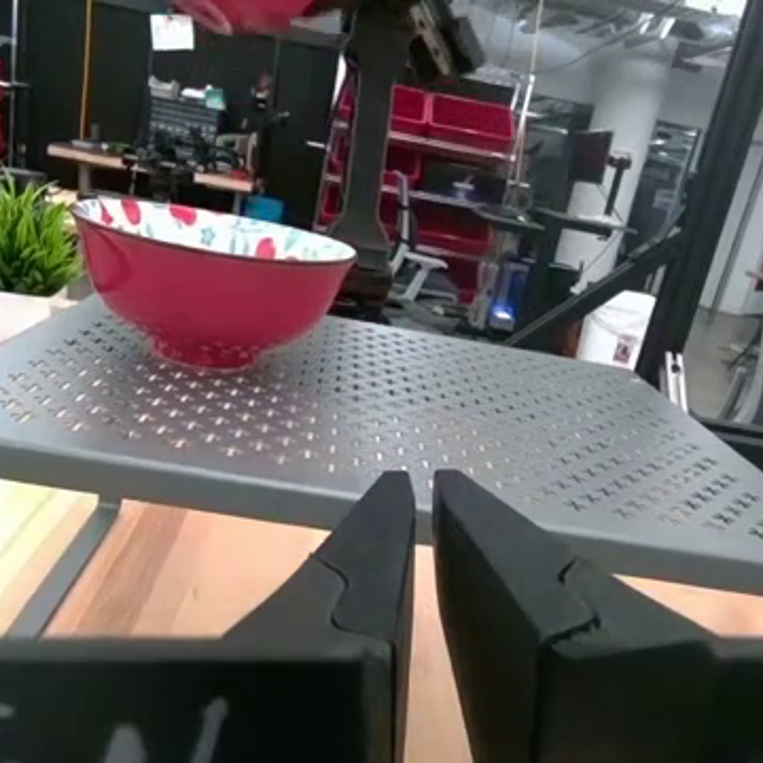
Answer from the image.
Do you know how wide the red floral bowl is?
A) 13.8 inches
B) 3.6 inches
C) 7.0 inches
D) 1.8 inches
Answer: B) 3.6 inches
